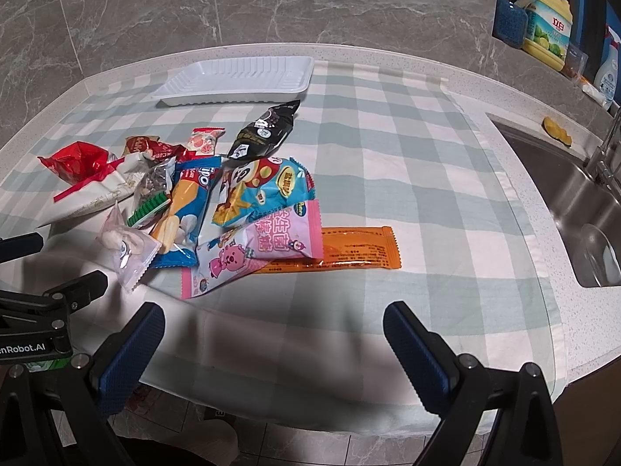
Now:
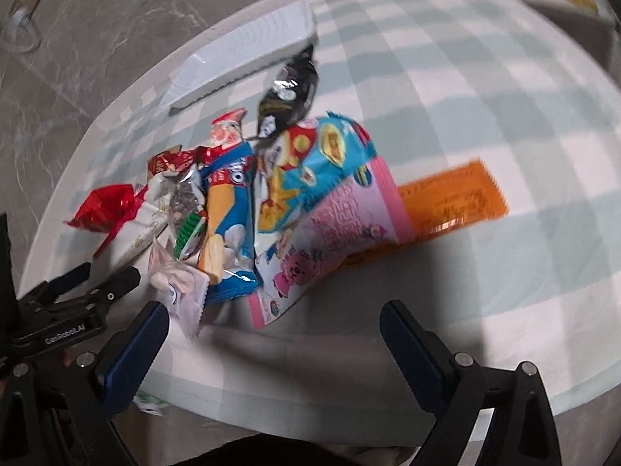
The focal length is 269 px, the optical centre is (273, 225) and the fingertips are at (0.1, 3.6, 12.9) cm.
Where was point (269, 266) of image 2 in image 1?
[209, 252]
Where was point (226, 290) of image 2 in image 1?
[168, 261]
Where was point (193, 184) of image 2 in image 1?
[167, 171]
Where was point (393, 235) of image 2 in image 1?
[309, 253]
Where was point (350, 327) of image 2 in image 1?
[258, 314]
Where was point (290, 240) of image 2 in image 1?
[233, 236]
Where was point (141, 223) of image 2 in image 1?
[106, 187]
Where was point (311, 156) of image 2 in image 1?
[268, 183]
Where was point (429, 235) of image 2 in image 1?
[334, 265]
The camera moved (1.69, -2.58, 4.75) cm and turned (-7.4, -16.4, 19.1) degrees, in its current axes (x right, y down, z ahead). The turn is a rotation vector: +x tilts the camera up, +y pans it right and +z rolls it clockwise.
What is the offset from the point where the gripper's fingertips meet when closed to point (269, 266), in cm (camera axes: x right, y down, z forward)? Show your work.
Same point in image 1: (209, 252)
Lens distortion: small
Without the rotation = (209, 252) rotated by (7.4, 16.4, -19.1) degrees = (292, 224)
Shift in y = 224 - 266 = -42 px
Pixels from centre = 224 - 225 = -1 px
Depth = (focal length * move down - pixels from centre * move ahead) / shift = (269 * (-2.58) - (-1) * 4.75) / (-42) = (-694.02 - (-4.75)) / (-42) = -689.27 / (-42) = 16.4 cm
Right of the camera = (x - centre x) * depth / focal length = (269 - 273) * 16.4 / 269 = -0.2 cm
Down from the camera = (y - centre y) * depth / focal length = (266 - 225) * 16.4 / 269 = 2.5 cm
From the fingertips = (right, down, depth) - fingertips = (-0.2, 2.5, 16.4) - (0.1, 3.6, 12.9) = (-0.3, -1.1, 3.5) cm
Between the fingers? no
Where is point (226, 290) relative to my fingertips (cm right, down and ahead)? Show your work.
Same point in image 1: (168, 261)
Lens distortion: small
Without the rotation = (168, 261) rotated by (7.4, 16.4, -19.1) degrees = (260, 243)
Shift in y = 243 - 290 = -47 px
Pixels from centre = 243 - 225 = 18 px
Depth = (focal length * move down - pixels from centre * move ahead) / shift = (269 * (-2.58) - 18 * 4.75) / (-47) = (-694.02 - 85.5) / (-47) = -779.52 / (-47) = 16.6 cm
Right of the camera: about -3.0 cm
Down from the camera: about 4.2 cm
From the fingertips = (right, down, depth) - fingertips = (-3.0, 4.2, 16.6) - (0.1, 3.6, 12.9) = (-3.1, 0.6, 3.7) cm
Between the fingers? no
